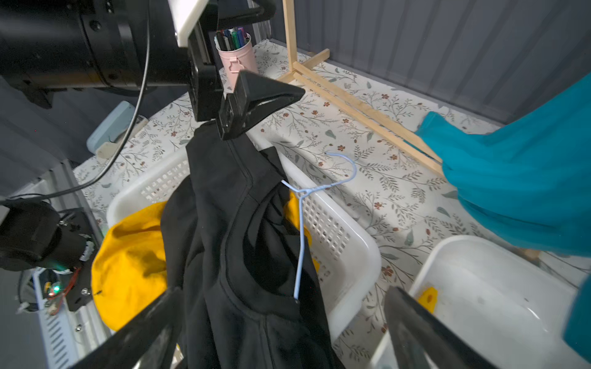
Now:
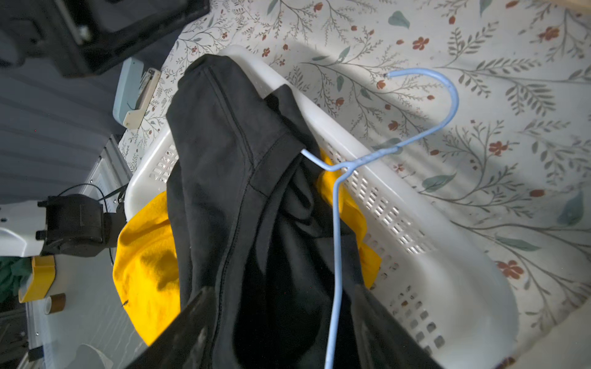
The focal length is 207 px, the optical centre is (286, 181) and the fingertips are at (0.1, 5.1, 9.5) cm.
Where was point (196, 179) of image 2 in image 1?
[208, 188]
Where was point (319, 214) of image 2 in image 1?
[285, 223]
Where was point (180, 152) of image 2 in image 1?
[194, 171]
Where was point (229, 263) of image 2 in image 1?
[230, 239]
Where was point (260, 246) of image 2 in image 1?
[251, 232]
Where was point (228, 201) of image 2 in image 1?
[229, 204]
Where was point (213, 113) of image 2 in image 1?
[224, 152]
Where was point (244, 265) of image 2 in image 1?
[242, 239]
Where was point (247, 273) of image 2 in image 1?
[244, 244]
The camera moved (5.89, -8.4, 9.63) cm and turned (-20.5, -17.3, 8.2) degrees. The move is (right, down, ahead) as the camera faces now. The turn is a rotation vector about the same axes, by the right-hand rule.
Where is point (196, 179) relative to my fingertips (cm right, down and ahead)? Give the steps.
Same point in image 1: (208, 188)
Lens distortion: small
Without the rotation = (208, 188) rotated by (20.5, 17.3, -8.2) degrees = (269, 120)
Shift in x = 269 - 196 = 73 px
Pixels from centre = 269 - 286 = -17 px
Depth = (focal length × move right - pixels from centre × move ahead) / shift = (207 × 5.89 - (-17) × 9.63) / 73 = (1219.23 - (-163.71)) / 73 = 1382.94 / 73 = 18.9 cm
Right of the camera = (x - centre x) × depth / focal length = (196 - 286) × 18.9 / 207 = -8.2 cm
Down from the camera = (y - centre y) × depth / focal length = (179 - 181) × 18.9 / 207 = -0.2 cm
Offset = (right, down, depth) - fingertips = (-8.2, -0.2, 18.9) - (0.1, 5.1, 9.5) = (-8.3, -5.3, 9.4) cm
Between the fingers? no
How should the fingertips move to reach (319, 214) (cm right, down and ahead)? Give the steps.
Same point in image 1: (285, 223)
Lens distortion: small
Without the rotation = (285, 223) rotated by (20.5, 17.3, -8.2) degrees = (351, 143)
Shift in y = 143 - 214 = -71 px
Pixels from centre = 143 - 181 = -38 px
Depth = (focal length × move down - pixels from centre × move ahead) / shift = (207 × (-8.4) - (-38) × 9.63) / (-71) = (-1738.8 - (-365.94)) / (-71) = -1372.86 / (-71) = 19.3 cm
Right of the camera ≈ 3.0 cm
Down from the camera ≈ 2.9 cm
Offset = (right, down, depth) - fingertips = (3.0, 2.9, 19.3) - (0.1, 5.1, 9.5) = (2.9, -2.2, 9.8) cm
Between the fingers? no
